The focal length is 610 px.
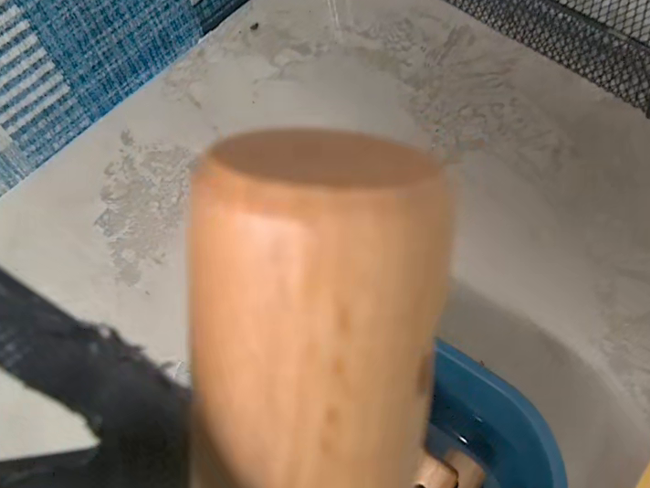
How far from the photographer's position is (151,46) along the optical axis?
1.970 ft

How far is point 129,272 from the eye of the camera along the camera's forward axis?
0.44m

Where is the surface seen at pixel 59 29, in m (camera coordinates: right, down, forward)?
(-0.233, -0.174, 0.531)

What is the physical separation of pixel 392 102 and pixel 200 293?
0.43 m

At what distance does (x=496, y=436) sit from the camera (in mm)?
306

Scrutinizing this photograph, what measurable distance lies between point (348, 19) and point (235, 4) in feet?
0.54

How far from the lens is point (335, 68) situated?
50.8 centimetres

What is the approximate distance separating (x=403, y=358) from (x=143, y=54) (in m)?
0.60

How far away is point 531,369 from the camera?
35.5 centimetres

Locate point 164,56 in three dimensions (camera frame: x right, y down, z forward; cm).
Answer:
(-16.2, -17.4, 61.6)

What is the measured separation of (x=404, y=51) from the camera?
19.87 inches

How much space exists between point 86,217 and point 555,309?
0.34 meters

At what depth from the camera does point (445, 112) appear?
18.27 inches

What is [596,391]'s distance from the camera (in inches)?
13.52

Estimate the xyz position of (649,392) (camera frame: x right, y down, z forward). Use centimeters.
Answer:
(17.2, 7.4, 33.9)

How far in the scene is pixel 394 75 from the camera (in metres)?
0.49
